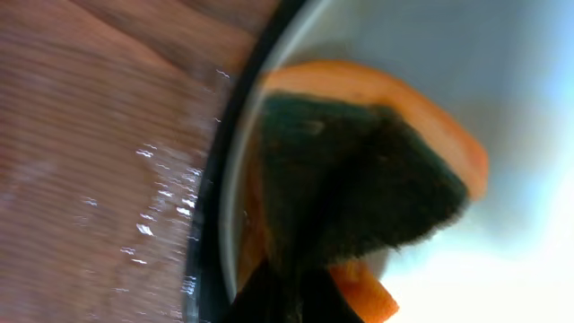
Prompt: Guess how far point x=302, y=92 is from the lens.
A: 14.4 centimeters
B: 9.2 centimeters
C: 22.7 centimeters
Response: B: 9.2 centimeters

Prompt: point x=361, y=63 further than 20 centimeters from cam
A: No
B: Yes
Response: A: No

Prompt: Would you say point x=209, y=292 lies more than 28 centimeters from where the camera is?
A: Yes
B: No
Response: B: No

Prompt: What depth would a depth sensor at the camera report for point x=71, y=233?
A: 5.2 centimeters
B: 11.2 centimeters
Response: B: 11.2 centimeters

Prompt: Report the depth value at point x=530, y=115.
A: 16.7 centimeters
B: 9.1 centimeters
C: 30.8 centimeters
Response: B: 9.1 centimeters

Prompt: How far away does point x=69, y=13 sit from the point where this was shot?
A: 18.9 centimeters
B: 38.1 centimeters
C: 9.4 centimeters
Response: C: 9.4 centimeters

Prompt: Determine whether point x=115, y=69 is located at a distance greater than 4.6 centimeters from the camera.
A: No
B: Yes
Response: B: Yes

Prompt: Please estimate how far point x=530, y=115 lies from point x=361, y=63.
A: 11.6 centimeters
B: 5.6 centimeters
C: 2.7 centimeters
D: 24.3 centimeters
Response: B: 5.6 centimeters

